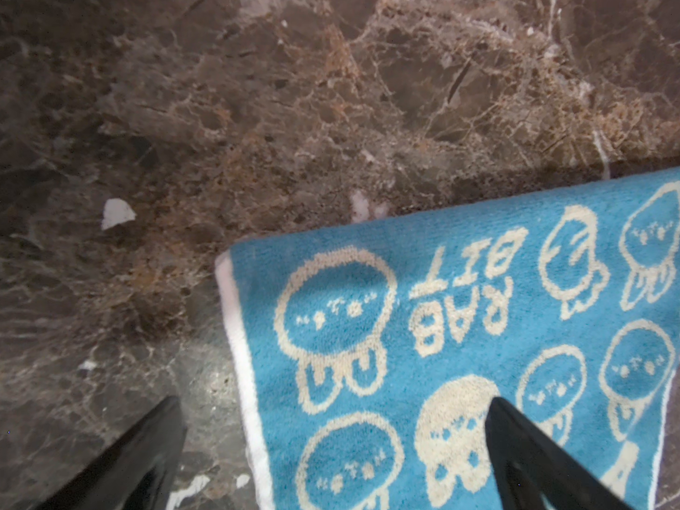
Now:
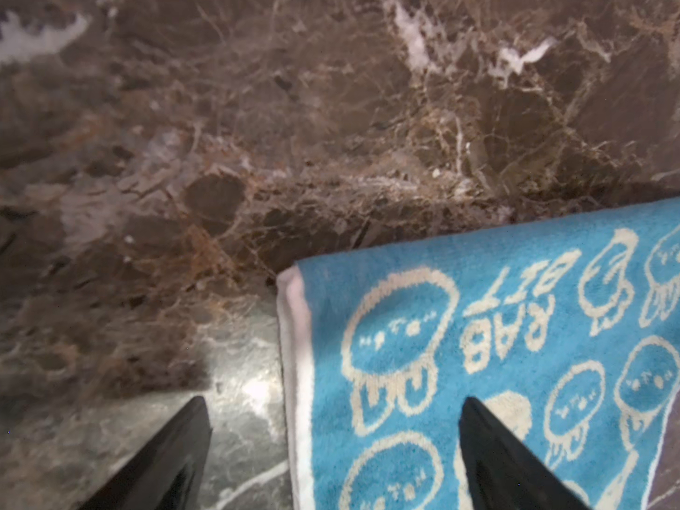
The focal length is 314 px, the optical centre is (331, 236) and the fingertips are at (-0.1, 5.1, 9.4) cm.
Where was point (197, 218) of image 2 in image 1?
[337, 19]
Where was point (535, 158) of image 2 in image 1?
[617, 40]
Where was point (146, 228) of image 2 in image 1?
[298, 17]
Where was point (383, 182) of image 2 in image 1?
[485, 28]
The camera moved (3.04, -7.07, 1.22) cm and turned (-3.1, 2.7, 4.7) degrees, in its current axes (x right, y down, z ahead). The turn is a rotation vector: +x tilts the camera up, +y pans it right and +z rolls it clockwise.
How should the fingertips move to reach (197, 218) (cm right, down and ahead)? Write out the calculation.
Match in image 1: (337, 19)
Lens distortion: small
Corrected for the turn = (337, 19) rotated by (3.1, -2.7, -4.7) degrees = (303, -7)
Parallax in y = -7 − 218 = -225 px
Pixels from centre = -7 − 236 = -243 px
Depth = (focal length × move down − pixels from centre × move ahead) ÷ parallax = (314 × (-7.07) − (-243) × 1.22) ÷ (-225) = (-2219.98 − (-296.46)) ÷ (-225) = -1923.52 ÷ (-225) = 8.5 cm
Right of the camera = (x − centre x) × depth ÷ focal length = (197 − 331) × 8.5 ÷ 314 = -3.6 cm
Down from the camera = (y − centre y) × depth ÷ focal length = (218 − 236) × 8.5 ÷ 314 = -0.5 cm
From the fingertips = (right, down, depth) − fingertips = (-3.6, -0.5, 8.5) − (-0.1, 5.1, 9.4) = (-3.5, -5.6, -0.9) cm
If I closed now, would that point be between the fingertips? no
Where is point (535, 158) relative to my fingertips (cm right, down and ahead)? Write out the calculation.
Match in image 1: (617, 40)
Lens distortion: small
Corrected for the turn = (617, 40) rotated by (3.1, -2.7, -4.7) degrees = (584, 2)
Parallax in y = 2 − 158 = -156 px
Pixels from centre = 2 − 236 = -234 px
Depth = (focal length × move down − pixels from centre × move ahead) ÷ parallax = (314 × (-7.07) − (-234) × 1.22) ÷ (-156) = (-2219.98 − (-285.48)) ÷ (-156) = -1934.5 ÷ (-156) = 12.4 cm
Right of the camera ≈ 8.1 cm
Down from the camera ≈ -2.9 cm
From the fingertips = (right, down, depth) − fingertips = (8.1, -2.9, 12.4) − (-0.1, 5.1, 9.4) = (8.2, -8.0, 3.0) cm
If I closed now, would that point be between the fingertips? no
